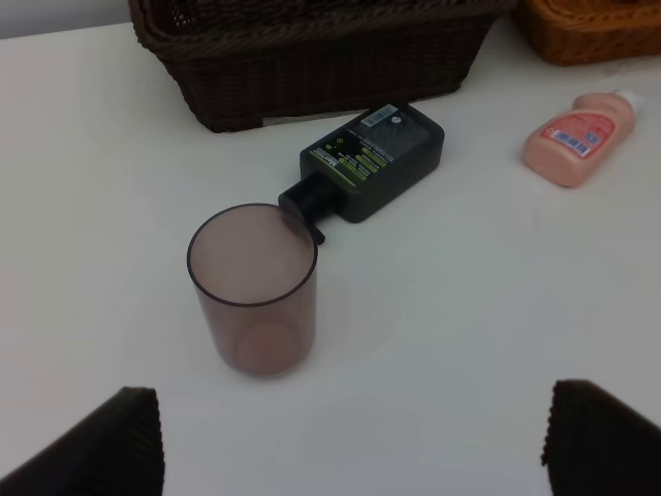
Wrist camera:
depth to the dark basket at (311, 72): 49.6 cm
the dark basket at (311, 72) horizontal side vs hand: left
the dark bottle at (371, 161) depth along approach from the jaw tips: 34.4 cm
